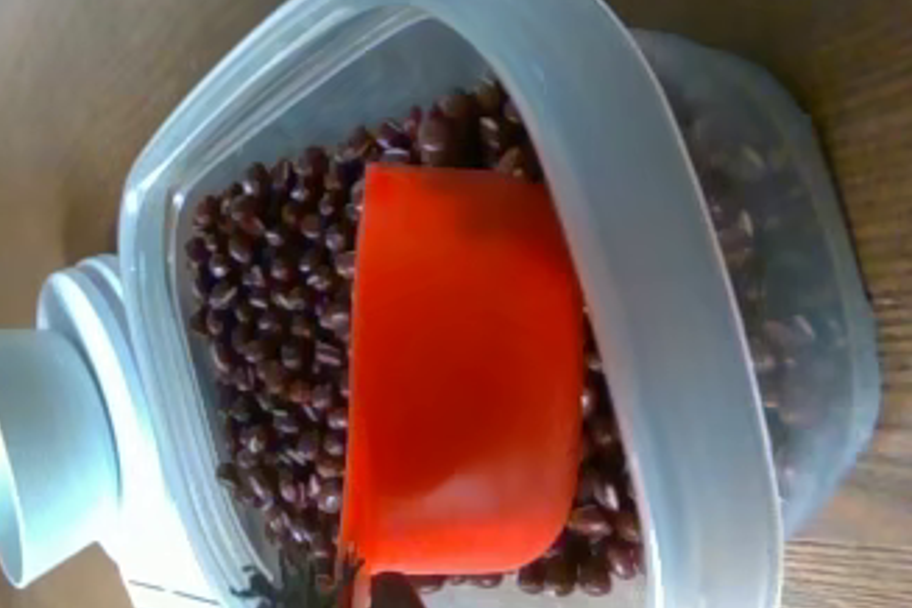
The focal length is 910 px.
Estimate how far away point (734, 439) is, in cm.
9.4
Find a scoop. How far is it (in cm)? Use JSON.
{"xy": [467, 294], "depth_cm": 11.0}
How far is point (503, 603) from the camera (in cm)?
16.6
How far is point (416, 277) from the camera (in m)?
0.110
